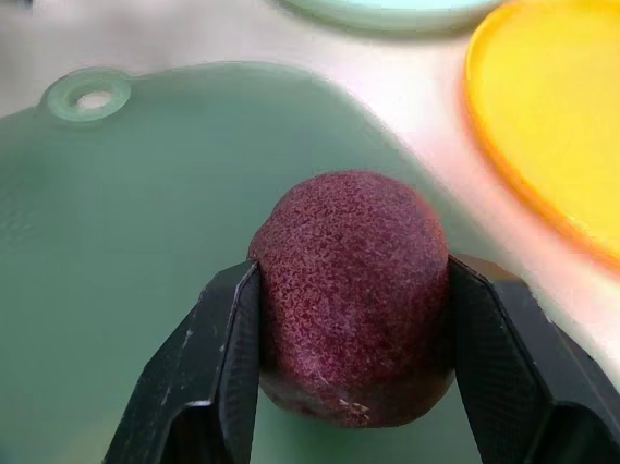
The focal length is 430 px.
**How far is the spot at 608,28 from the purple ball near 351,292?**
26 cm.

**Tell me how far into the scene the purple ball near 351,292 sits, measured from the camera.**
8 cm.

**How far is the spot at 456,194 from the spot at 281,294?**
12 cm.

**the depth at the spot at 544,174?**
19 cm.

